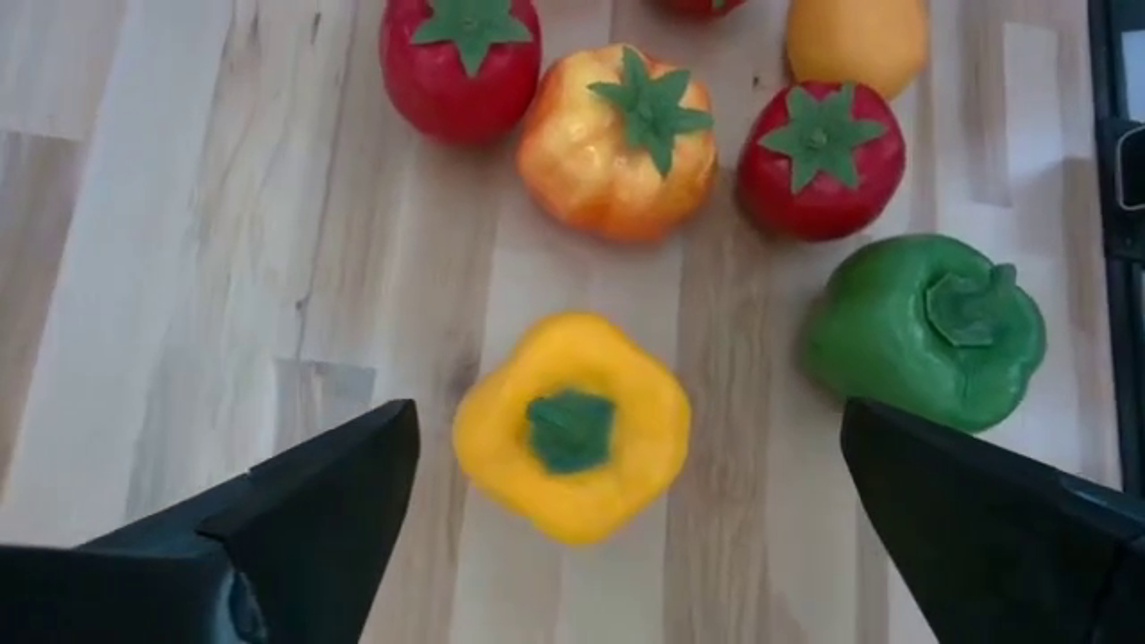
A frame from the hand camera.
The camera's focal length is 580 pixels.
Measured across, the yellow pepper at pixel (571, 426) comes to 6.7 centimeters.
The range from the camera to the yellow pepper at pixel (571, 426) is 17.7 centimeters.
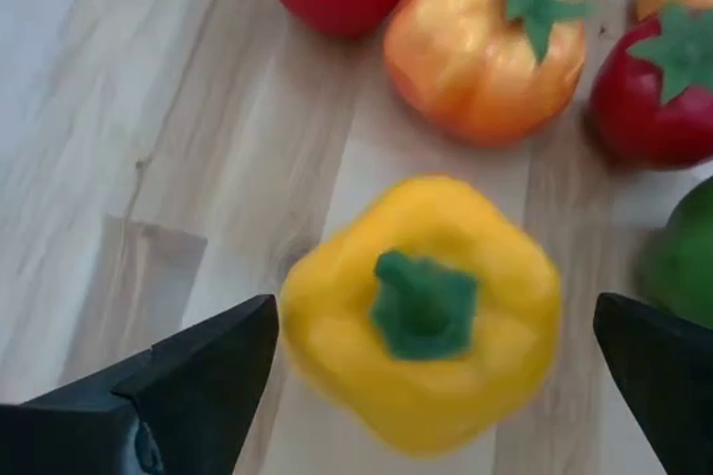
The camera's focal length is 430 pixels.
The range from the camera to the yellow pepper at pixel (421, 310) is 9.9 centimeters.
